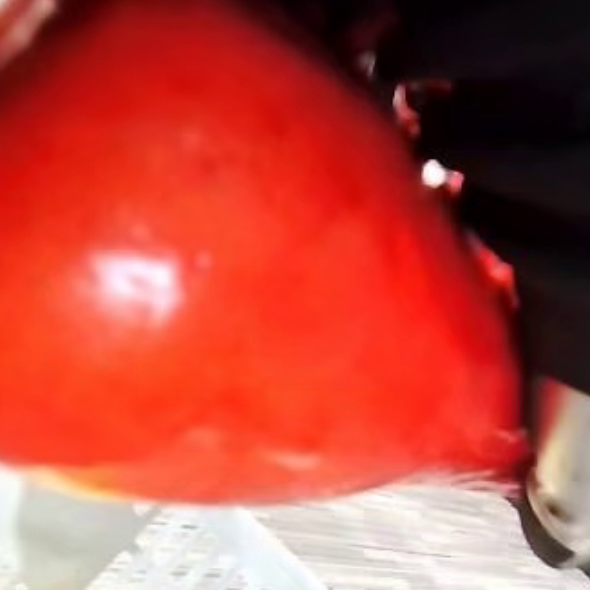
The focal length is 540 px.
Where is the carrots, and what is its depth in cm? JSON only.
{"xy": [189, 248], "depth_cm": 5.6}
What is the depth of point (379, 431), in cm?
7.3
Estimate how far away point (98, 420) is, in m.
0.06
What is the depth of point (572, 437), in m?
0.08
